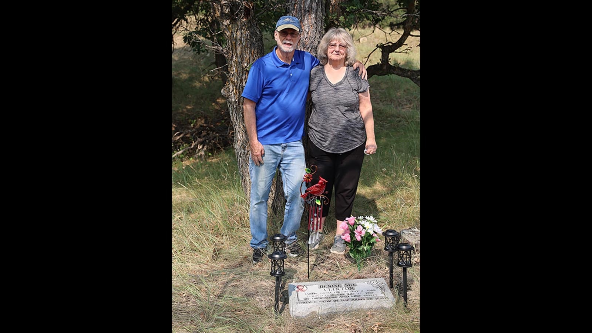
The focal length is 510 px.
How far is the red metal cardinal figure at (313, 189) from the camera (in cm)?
446.5
